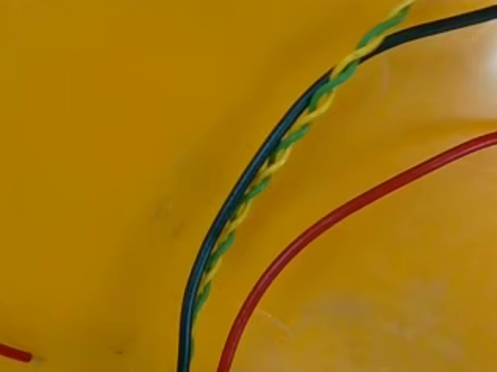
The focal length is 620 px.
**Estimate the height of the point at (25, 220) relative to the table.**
Around 0.0 cm.

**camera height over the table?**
Around 10.1 cm.

